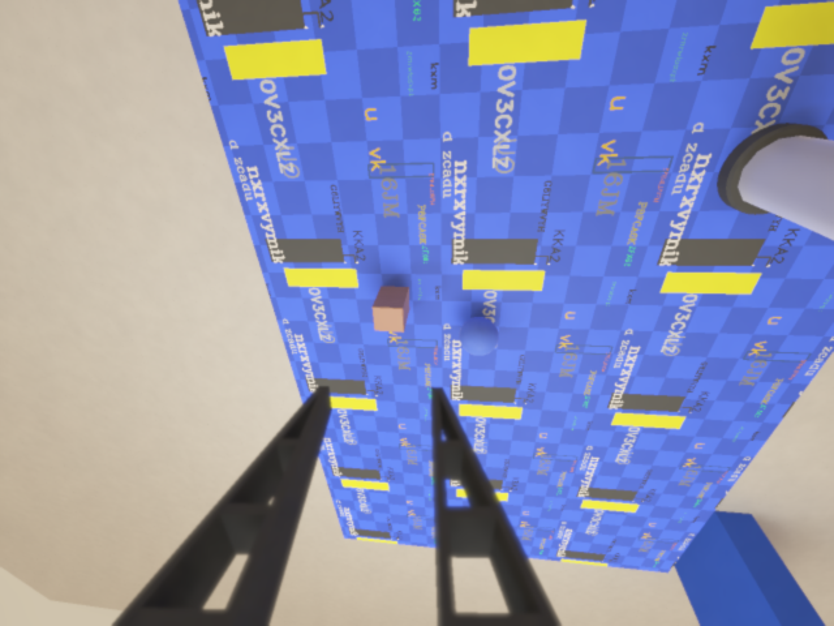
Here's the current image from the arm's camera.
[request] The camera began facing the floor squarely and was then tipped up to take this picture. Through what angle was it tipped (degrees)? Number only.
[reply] 33
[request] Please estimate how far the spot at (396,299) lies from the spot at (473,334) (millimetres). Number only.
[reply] 117
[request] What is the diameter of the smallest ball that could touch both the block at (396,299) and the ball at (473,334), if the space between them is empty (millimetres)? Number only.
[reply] 79
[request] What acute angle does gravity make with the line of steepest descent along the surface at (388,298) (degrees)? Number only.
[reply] 0
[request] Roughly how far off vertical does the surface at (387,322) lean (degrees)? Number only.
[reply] 90
